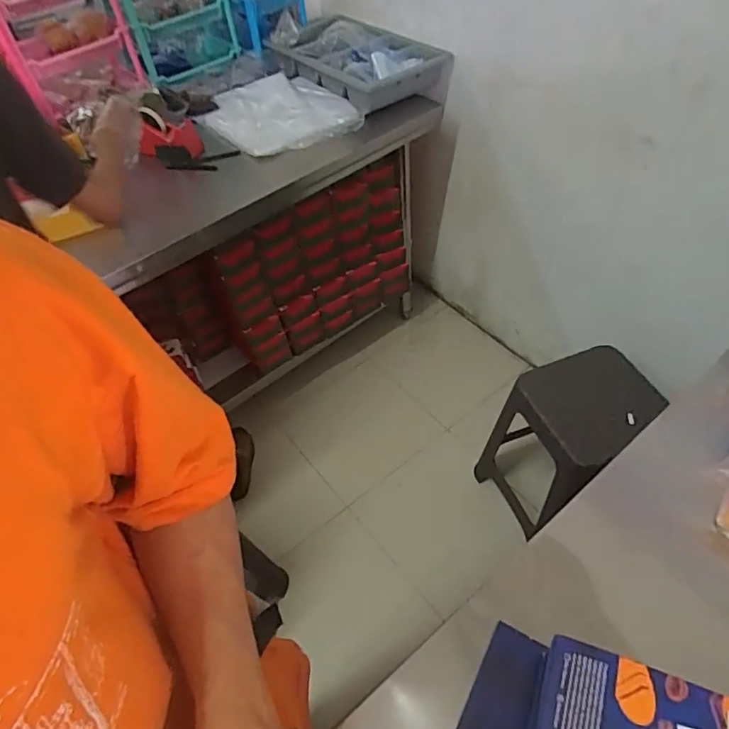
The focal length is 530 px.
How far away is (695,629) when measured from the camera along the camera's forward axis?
1.183 meters

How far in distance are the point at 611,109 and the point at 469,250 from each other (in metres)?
0.580

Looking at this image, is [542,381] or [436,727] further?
[542,381]

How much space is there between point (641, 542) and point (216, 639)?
50.77 inches

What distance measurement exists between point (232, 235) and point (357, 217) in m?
0.441

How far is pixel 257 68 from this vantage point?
1.535 m

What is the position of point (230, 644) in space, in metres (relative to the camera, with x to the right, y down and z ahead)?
(-0.087, 0.180, 0.339)

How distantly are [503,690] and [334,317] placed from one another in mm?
1211

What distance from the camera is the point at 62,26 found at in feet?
4.572

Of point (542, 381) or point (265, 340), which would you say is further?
point (265, 340)

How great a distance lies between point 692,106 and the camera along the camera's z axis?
1.166 m

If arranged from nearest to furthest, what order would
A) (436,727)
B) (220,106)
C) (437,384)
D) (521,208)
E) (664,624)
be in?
(436,727), (664,624), (220,106), (521,208), (437,384)

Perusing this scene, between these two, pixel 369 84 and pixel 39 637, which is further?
pixel 369 84

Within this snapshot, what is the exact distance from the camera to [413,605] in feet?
4.529

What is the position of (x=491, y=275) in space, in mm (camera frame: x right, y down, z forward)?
(420, -293, 1734)

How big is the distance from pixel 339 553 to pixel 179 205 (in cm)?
103.0

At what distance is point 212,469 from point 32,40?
161.1 cm

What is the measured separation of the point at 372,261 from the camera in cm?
163.2

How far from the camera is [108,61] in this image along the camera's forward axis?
1402 mm

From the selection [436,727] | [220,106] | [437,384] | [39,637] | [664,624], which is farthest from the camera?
[437,384]

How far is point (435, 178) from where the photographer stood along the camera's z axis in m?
1.571

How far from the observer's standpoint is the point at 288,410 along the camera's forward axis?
1.734 metres

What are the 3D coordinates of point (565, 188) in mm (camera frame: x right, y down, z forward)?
(545, -478, 1426)
